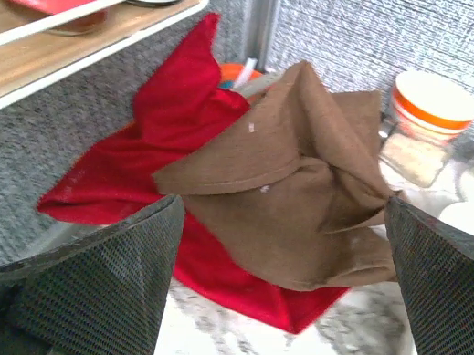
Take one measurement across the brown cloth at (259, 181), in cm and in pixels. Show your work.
Actual size ~ 20.3 cm
Edges: (163, 192), (378, 168)
Size in the image = sqrt((378 - 163)**2 + (192 - 168)**2) = 216 px
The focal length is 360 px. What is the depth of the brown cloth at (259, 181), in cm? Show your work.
Depth = focal length * actual size / size in the image = 360 * 20.3 / 216 = 33.8 cm
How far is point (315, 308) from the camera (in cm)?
32.5
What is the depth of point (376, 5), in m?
0.51
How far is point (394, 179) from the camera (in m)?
0.46
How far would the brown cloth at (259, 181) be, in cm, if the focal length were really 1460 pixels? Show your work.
Depth = focal length * actual size / size in the image = 1460 * 20.3 / 216 = 137.2 cm
